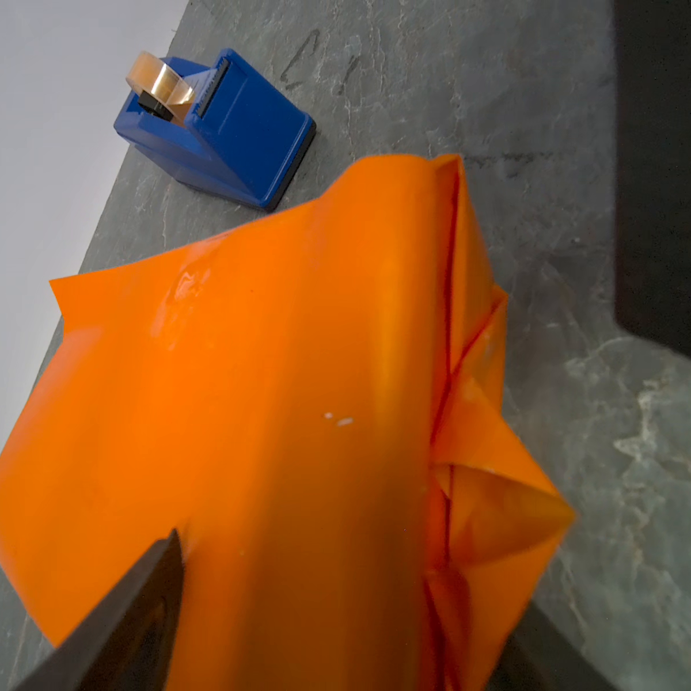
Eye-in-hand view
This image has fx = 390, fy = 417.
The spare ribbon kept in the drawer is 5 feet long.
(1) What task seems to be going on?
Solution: Wrapping something in orange material
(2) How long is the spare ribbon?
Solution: 5 feet
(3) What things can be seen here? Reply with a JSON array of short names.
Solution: ["glossy orange wrapping", "blue tape dispenser", "roll of clear tape", "grey stone-look surface", "black object at the right edge", "dark gripper fingers"]
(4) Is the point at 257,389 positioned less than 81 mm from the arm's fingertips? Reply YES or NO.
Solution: YES.
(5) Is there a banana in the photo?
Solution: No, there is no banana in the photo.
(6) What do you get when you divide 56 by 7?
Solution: Dividing 56 by 7 gives 8.
